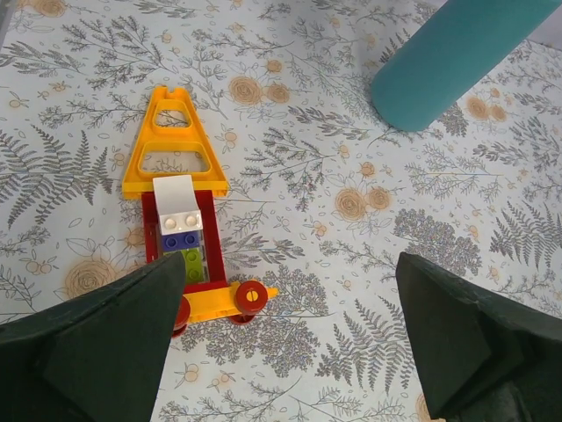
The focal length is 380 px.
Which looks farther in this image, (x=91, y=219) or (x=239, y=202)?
(x=239, y=202)

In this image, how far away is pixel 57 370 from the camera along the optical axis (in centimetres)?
7.2

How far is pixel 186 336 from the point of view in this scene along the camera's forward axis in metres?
0.345

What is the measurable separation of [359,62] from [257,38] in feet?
0.471

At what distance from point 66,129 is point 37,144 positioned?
2.9 centimetres

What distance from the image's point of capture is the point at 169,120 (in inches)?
16.03

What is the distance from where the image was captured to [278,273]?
1.276 ft

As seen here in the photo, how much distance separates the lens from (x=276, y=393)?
1.154ft

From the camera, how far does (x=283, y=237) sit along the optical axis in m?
0.403

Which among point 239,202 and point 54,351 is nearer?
point 54,351

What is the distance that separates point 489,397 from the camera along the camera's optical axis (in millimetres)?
78

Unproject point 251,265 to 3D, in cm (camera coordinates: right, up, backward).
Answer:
(-2.9, -5.6, -38.4)

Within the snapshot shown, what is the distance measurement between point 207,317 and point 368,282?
0.186 m

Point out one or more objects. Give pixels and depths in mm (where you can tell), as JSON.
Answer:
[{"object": "toy", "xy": [183, 233]}, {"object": "vase", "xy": [450, 61], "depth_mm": 386}]

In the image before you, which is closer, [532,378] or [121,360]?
[532,378]

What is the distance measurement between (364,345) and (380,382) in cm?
4.1

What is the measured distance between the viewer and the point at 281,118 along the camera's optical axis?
450 mm

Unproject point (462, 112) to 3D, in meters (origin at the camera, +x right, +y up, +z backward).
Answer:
(0.269, 0.146, -0.546)
